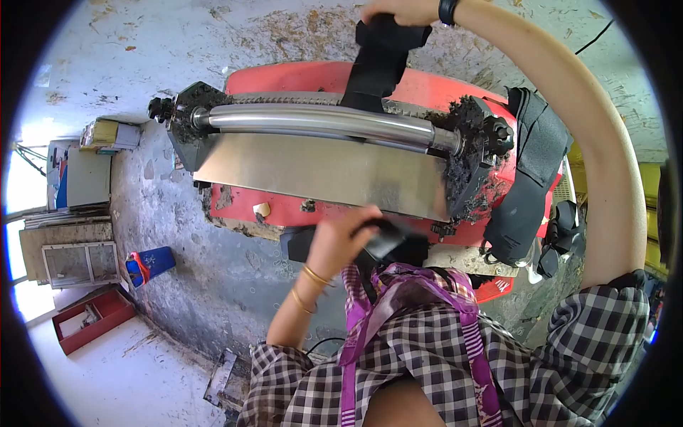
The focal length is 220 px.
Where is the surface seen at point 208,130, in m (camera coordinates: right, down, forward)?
(-0.277, -0.170, 0.369)

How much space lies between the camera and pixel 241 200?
0.574m

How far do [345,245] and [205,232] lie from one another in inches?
59.68

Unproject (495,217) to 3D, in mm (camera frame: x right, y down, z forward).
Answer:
(240, 7, 280)

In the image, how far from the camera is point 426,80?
45.3cm

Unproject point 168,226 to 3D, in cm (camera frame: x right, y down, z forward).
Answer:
(-147.7, 11.5, 141.8)

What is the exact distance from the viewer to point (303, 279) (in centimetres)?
30.4

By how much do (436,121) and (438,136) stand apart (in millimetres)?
84

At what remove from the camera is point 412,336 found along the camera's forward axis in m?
0.212

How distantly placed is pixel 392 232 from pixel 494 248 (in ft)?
0.650

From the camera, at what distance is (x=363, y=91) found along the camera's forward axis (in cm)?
35.2

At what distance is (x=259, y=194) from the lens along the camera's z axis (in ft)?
1.860

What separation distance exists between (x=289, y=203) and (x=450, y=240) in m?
0.425

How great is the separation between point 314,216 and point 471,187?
1.248ft

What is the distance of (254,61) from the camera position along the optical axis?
0.748 metres

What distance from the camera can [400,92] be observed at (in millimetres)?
475

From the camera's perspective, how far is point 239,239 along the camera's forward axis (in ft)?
4.511
